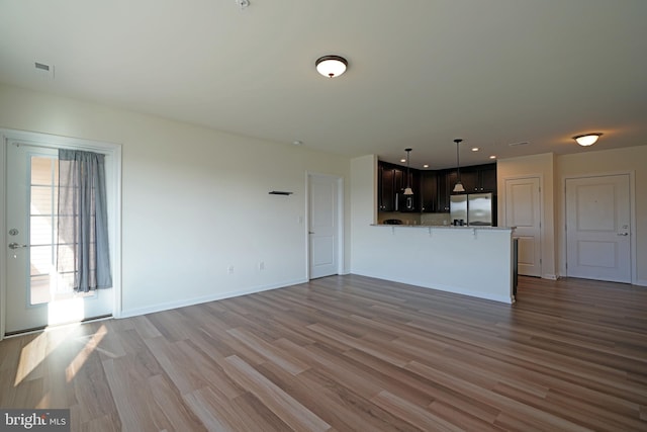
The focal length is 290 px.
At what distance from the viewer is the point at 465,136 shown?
15.5ft

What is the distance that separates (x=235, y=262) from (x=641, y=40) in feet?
16.3

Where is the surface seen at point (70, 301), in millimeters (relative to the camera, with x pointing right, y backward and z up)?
(-2931, -3365, -995)

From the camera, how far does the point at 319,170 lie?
584 cm

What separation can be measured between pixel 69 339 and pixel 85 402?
1399 millimetres

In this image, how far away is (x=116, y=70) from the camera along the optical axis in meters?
2.65

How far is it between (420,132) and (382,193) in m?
2.23

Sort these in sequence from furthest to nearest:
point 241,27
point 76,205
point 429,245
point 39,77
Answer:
point 429,245 > point 76,205 > point 39,77 > point 241,27

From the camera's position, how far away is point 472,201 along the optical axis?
271 inches

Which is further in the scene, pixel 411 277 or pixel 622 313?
pixel 411 277

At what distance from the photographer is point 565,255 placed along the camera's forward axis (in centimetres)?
602

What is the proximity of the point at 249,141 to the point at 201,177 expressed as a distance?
3.40 feet

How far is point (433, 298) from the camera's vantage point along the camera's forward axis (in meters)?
4.40

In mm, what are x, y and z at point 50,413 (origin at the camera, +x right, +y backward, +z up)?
(-1754, -1865, -1265)

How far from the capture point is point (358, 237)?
6.35 meters

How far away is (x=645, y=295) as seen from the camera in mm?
4543

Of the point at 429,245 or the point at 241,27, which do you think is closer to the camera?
the point at 241,27

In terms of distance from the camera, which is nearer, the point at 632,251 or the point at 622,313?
the point at 622,313

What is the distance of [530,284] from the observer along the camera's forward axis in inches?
210

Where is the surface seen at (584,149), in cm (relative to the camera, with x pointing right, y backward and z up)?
(499, -555, 127)

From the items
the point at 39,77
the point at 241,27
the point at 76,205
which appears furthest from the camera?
the point at 76,205

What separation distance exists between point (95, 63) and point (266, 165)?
270cm

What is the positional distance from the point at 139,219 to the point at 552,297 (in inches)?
237
